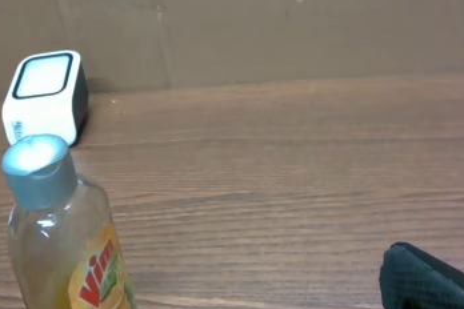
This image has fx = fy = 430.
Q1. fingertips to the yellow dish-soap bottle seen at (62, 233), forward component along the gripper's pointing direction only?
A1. 9.4 centimetres forward.

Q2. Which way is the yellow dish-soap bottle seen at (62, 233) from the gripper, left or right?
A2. Left, as far as I can tell.

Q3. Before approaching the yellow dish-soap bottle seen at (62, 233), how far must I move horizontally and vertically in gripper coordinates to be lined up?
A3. Move the gripper 5.6 centimetres left and 7.4 centimetres down.

